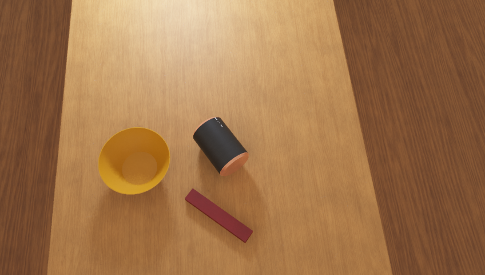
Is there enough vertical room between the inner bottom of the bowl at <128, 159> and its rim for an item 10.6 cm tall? no
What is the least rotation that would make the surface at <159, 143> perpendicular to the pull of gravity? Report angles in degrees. 57
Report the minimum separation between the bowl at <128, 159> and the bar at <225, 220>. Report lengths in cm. 6.4
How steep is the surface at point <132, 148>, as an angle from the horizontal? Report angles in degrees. 52
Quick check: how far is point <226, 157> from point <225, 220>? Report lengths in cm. 12.8
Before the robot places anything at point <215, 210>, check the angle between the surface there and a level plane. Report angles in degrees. 0
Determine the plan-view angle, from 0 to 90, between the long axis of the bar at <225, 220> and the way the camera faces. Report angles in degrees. 55
